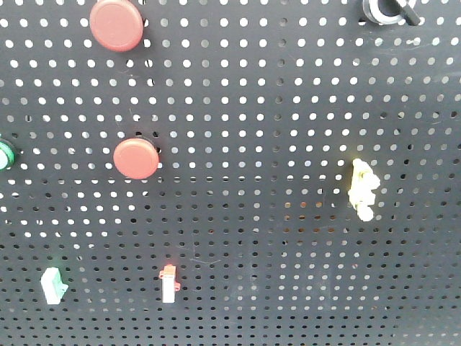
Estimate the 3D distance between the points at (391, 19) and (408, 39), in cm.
3.1
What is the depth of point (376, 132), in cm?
32.9
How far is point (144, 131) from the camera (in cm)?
32.1
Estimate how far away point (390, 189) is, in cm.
35.7
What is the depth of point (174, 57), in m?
0.295
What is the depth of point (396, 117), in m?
0.322
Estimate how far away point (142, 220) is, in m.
0.364
